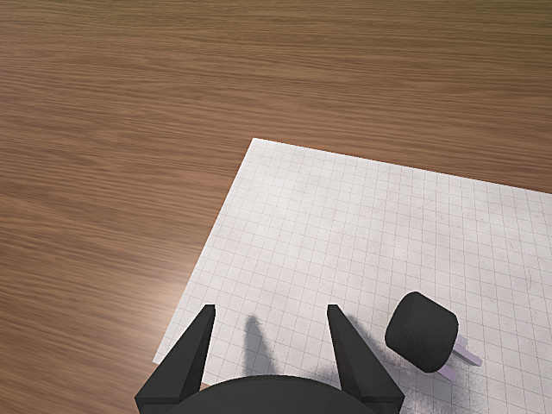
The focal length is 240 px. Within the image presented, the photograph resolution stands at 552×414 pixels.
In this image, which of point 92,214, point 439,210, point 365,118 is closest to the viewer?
point 439,210

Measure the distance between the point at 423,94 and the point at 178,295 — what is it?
1.075 ft

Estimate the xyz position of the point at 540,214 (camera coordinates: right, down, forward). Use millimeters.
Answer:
(222, 6, 206)

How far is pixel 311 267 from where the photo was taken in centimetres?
19.7

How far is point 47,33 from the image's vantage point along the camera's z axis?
401 mm

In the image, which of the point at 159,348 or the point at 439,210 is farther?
the point at 439,210

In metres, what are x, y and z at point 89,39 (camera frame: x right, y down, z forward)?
(-0.293, -0.263, 0.384)

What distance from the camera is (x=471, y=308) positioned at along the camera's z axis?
0.578 feet

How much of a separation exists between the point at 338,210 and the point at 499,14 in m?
0.399

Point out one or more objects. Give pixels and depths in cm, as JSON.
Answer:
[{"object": "plug", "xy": [427, 335], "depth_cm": 14.1}]

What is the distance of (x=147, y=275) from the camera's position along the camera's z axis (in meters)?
0.203

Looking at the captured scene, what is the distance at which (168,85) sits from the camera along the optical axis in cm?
31.7

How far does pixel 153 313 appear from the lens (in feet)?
0.619

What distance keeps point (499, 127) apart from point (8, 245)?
49.0 cm

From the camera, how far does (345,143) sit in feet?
0.834

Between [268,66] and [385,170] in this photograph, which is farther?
[268,66]

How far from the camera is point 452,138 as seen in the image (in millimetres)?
249

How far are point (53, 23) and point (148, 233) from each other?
46.7 centimetres
